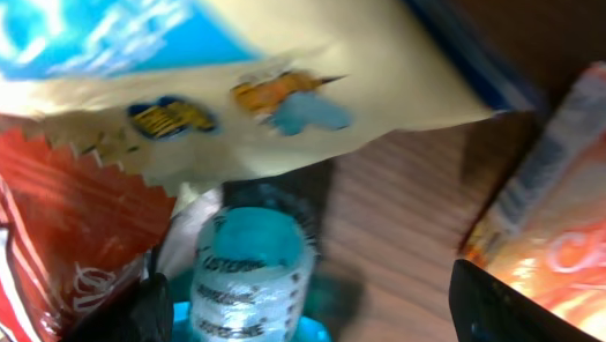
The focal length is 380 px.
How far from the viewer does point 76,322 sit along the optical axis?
66mm

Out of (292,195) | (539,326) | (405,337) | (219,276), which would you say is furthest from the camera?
(405,337)

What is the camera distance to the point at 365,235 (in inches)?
4.96

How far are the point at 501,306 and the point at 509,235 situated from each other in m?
0.040

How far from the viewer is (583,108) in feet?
0.310

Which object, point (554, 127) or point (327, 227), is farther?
point (327, 227)

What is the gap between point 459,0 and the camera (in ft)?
0.299

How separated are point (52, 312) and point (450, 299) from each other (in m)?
0.090

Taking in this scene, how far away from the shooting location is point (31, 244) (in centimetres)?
6.3

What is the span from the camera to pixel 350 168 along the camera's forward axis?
114 millimetres

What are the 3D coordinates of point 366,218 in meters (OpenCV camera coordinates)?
(0.021, 0.016, 0.123)

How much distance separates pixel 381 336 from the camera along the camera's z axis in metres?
0.150

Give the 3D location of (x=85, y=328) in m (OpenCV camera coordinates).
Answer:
(-0.037, 0.027, 0.064)

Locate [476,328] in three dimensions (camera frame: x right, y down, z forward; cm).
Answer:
(3.9, 3.5, 8.4)

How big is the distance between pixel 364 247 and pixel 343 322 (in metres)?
0.037

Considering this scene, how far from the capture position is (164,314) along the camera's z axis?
9.4cm

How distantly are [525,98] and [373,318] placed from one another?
9.4cm

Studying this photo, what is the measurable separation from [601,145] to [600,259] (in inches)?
1.23

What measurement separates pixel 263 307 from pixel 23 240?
0.176 ft

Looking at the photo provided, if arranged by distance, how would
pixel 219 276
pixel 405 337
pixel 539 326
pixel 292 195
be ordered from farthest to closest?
pixel 405 337 → pixel 292 195 → pixel 219 276 → pixel 539 326

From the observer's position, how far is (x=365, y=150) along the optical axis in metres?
0.111

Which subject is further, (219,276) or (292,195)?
(292,195)

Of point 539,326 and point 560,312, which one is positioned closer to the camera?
point 539,326
